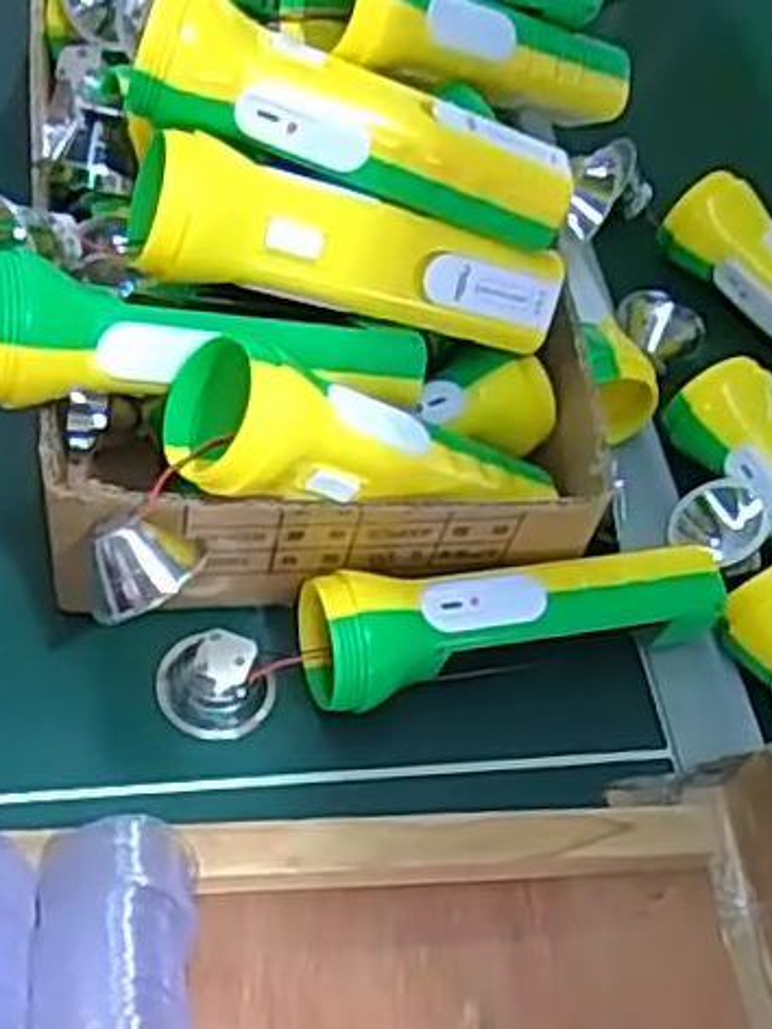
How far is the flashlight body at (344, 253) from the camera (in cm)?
45.3
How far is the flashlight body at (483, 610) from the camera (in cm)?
47.2
